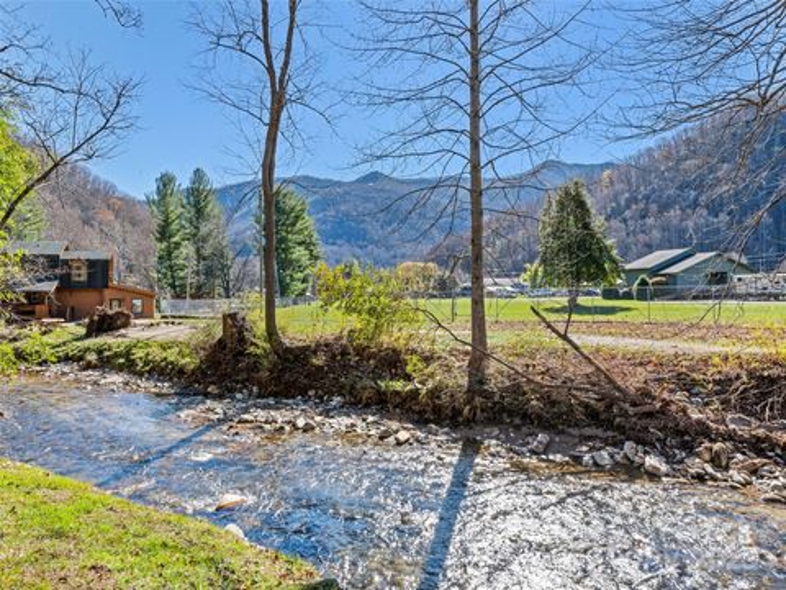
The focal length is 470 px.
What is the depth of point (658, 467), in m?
5.832
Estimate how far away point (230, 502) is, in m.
4.906
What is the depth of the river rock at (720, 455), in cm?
592.4
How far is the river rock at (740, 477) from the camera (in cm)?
544.5
